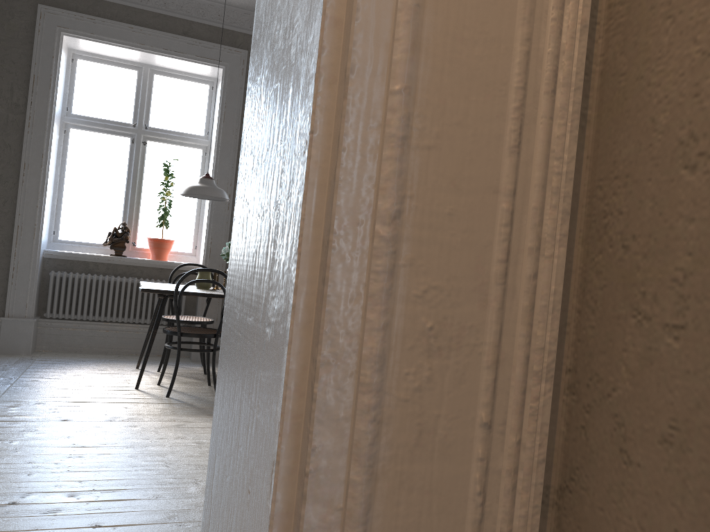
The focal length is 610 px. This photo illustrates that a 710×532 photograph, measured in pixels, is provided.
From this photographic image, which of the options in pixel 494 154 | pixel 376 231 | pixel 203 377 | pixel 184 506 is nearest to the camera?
pixel 376 231

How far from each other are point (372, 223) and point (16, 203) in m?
5.66

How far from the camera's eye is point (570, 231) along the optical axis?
1.78ft

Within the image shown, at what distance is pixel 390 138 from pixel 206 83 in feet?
20.3

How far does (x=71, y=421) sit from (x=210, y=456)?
3141mm

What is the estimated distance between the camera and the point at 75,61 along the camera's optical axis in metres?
5.68

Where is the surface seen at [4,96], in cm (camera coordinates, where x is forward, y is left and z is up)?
(515, 316, 142)

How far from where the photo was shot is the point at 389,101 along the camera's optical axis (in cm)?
44

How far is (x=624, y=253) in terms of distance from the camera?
0.49 m

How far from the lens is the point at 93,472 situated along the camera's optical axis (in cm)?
272

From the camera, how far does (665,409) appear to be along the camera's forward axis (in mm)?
440

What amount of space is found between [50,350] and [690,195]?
6.04 meters

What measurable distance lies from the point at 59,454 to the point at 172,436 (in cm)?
59

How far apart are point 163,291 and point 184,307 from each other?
149 centimetres

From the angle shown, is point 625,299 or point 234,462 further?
point 234,462

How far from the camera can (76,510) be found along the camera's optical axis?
91.5 inches

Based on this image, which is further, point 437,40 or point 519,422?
point 519,422

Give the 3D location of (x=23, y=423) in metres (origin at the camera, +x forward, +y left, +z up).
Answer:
(3.32, 1.93, -0.85)

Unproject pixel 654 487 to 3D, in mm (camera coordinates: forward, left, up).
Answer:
(441, -196, -159)

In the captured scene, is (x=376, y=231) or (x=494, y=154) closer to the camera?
(x=376, y=231)

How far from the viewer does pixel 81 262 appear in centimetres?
559

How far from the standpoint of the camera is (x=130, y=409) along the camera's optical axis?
383 cm

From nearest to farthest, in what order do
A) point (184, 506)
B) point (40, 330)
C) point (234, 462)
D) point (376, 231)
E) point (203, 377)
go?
point (376, 231) < point (234, 462) < point (184, 506) < point (203, 377) < point (40, 330)
